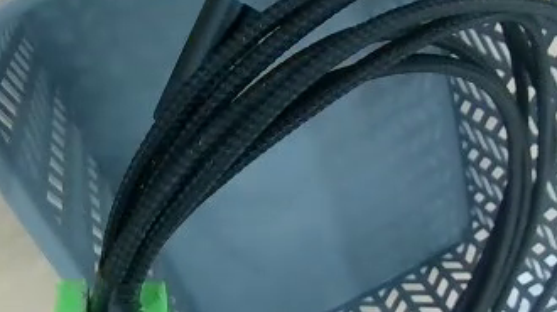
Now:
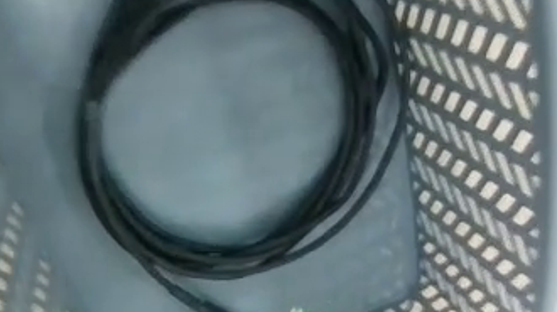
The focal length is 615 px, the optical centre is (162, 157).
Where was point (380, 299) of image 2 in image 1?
[439, 245]
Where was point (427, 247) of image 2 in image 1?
[478, 196]
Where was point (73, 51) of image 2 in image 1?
[160, 69]
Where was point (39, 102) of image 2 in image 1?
[134, 117]
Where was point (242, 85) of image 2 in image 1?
hidden
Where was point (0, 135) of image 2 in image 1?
[101, 152]
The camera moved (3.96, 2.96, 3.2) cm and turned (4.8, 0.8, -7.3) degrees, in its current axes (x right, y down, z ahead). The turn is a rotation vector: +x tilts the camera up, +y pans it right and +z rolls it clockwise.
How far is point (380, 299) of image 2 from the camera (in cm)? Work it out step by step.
In image 1: (439, 245)
Lens distortion: too large to triangulate
Estimated depth ≈ 35.4 cm
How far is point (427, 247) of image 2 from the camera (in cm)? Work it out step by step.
In image 1: (478, 196)
Lens distortion: too large to triangulate
Estimated depth ≈ 32.6 cm
